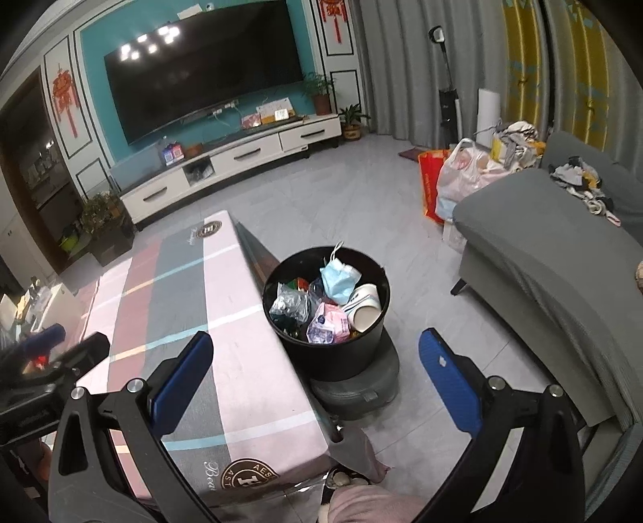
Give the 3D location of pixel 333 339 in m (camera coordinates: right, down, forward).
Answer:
(0.022, 0.121, 0.371)

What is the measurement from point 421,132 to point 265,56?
5.239 ft

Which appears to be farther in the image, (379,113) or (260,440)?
(379,113)

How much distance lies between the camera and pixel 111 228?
1423mm

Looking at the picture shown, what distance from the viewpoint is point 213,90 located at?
1.583 m

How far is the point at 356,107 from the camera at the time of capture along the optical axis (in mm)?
2249

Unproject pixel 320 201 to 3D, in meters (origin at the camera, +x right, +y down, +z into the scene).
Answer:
(0.007, -0.369, 1.503)

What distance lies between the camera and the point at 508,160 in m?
0.821

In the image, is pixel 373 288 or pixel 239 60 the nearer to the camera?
pixel 373 288

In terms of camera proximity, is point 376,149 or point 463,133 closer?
point 463,133

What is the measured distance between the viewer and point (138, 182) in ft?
5.123

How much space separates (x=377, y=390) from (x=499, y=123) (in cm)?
166.6

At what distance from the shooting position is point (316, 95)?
196.9 cm

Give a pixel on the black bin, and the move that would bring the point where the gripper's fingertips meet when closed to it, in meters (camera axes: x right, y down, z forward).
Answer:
(333,353), offset (0.021, 0.103, 0.228)

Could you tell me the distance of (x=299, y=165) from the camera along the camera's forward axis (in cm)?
202.0

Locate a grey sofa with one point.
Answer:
(542, 257)

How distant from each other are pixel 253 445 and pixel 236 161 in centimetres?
200.3

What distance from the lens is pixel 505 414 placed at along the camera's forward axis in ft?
0.153

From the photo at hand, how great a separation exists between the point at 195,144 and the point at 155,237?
0.815m
